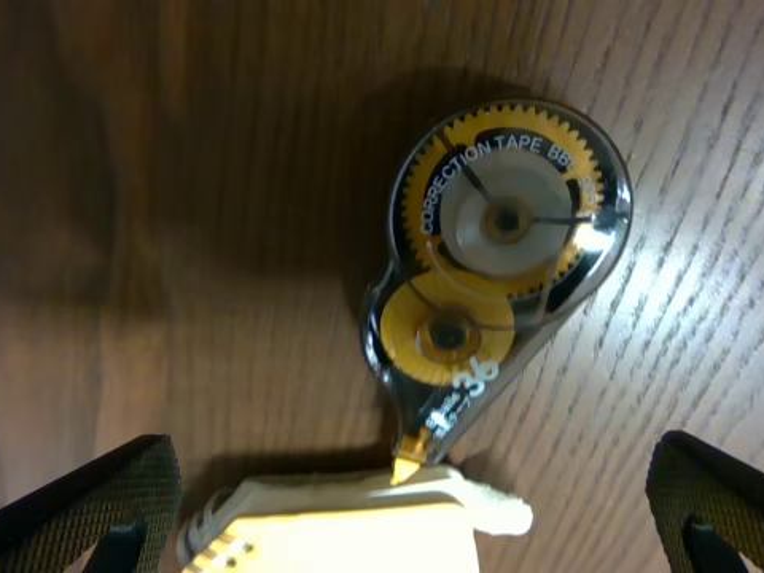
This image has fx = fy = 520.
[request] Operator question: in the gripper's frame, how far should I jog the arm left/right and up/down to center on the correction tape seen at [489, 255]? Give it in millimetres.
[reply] right: 16 millimetres, then up: 33 millimetres
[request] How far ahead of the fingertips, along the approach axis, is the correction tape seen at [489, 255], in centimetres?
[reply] about 2.7 centimetres
